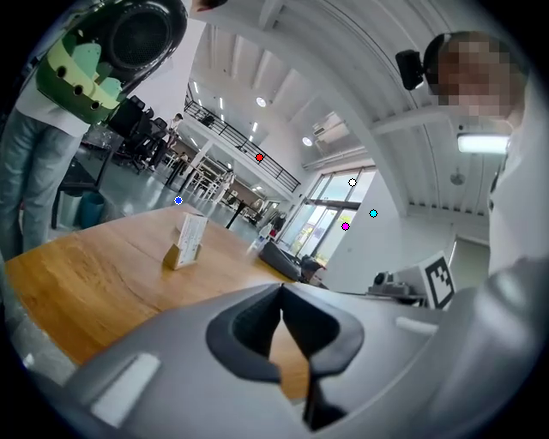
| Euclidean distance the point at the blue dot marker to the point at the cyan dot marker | 4.41 m |
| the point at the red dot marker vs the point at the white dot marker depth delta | 1.38 m |
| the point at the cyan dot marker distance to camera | 2.71 m |
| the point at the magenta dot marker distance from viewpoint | 3.65 m |
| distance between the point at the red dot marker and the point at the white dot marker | 4.10 m |
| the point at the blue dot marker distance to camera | 2.31 m |
